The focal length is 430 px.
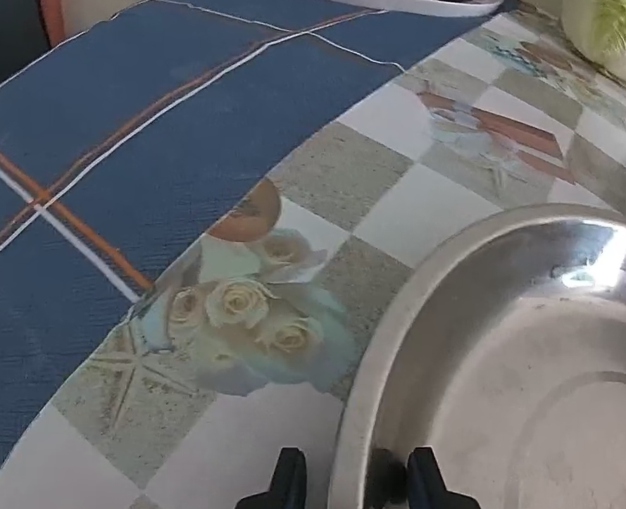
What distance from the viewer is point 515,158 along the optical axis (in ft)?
0.72

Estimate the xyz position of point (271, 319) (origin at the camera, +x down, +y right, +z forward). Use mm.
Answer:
(22, -15, 150)

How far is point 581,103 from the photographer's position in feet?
0.93

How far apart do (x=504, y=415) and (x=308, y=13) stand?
337mm

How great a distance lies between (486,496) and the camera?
4.44 inches

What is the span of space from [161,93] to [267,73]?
0.07 meters

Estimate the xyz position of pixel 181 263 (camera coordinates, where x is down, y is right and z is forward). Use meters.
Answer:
(0.002, -0.051, 0.164)

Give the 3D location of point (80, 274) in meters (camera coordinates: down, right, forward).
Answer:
(0.004, -0.096, 0.160)

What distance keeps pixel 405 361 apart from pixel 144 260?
4.30 inches

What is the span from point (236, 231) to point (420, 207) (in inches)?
3.14

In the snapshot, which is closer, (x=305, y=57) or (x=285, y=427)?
(x=285, y=427)

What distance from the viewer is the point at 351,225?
7.04 inches

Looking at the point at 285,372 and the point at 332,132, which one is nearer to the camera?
the point at 285,372

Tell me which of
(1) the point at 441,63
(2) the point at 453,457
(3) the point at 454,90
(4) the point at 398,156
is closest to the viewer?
(2) the point at 453,457

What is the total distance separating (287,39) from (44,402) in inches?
10.82

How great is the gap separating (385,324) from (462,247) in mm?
41

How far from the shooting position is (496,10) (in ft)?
1.30

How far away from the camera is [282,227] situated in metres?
0.18

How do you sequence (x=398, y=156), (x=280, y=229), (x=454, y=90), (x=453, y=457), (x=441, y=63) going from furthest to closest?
(x=441, y=63), (x=454, y=90), (x=398, y=156), (x=280, y=229), (x=453, y=457)

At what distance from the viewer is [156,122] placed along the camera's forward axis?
22.3 centimetres

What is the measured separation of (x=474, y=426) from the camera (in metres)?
0.13

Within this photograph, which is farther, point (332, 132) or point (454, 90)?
point (454, 90)
